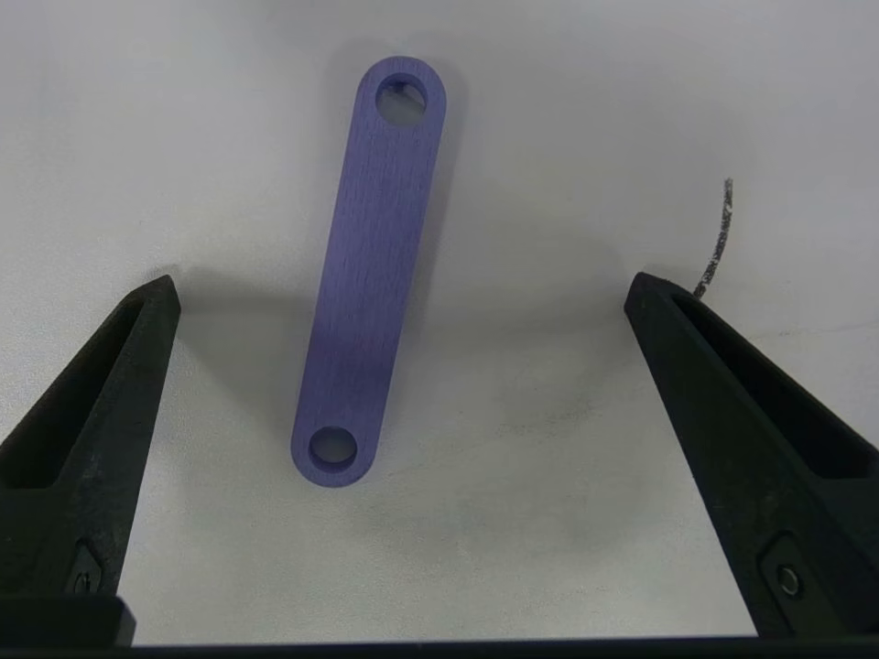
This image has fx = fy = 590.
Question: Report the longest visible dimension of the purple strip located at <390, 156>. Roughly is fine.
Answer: about 88mm

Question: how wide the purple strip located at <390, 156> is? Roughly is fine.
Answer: about 18mm

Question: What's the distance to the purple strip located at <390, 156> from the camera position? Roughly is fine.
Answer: about 117mm

